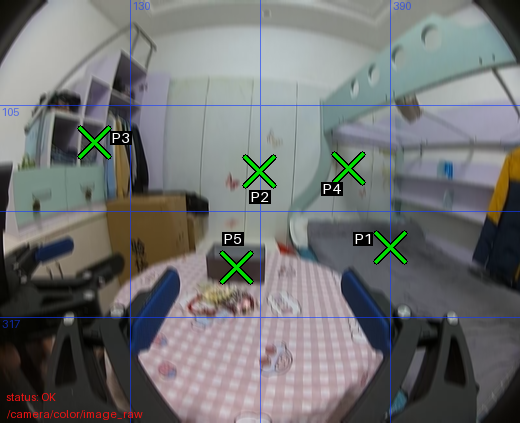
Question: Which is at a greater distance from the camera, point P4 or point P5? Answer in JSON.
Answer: {"estimate": "point P4"}

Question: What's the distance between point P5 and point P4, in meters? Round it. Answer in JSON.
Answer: {"estimate_m": 1.6}

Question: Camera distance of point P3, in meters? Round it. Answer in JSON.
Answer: {"estimate_m": 0.9}

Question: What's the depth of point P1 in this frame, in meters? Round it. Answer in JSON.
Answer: {"estimate_m": 1.1}

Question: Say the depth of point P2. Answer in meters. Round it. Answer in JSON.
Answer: {"estimate_m": 1.7}

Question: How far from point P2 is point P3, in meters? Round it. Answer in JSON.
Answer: {"estimate_m": 1.3}

